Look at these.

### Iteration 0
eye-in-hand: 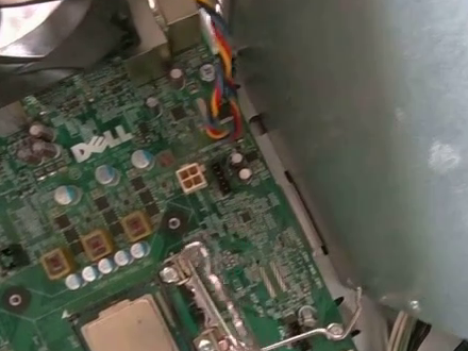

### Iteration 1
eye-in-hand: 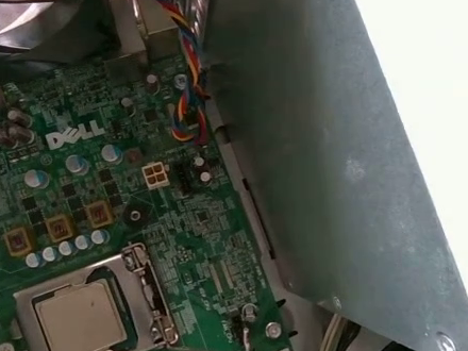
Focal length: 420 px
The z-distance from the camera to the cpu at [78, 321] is 0.188 m.
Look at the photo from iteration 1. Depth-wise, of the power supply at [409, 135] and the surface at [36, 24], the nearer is the power supply at [409, 135].
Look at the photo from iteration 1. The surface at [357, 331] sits 0.193 m from the camera.
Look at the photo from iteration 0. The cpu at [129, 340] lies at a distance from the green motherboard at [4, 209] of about 0.079 m.
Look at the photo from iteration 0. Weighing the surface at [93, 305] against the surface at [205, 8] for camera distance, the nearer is the surface at [205, 8].
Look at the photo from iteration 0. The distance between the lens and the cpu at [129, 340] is 0.176 m.
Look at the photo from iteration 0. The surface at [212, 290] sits 0.187 m from the camera.
